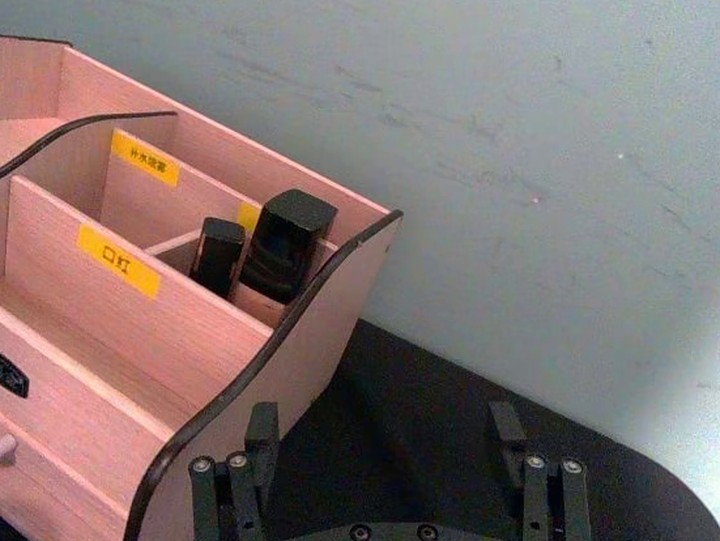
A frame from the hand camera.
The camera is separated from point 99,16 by 41.9 cm.
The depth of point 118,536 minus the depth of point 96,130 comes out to -7.1 cm.
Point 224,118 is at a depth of 42.3 cm.
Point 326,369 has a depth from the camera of 32.6 cm.
